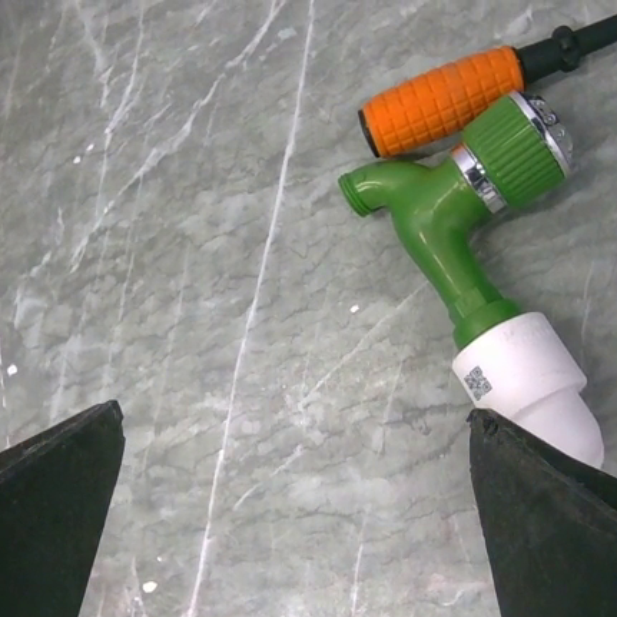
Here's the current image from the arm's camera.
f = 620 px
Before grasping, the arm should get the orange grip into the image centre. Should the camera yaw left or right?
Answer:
right
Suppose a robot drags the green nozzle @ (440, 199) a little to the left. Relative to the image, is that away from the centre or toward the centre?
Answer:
toward the centre
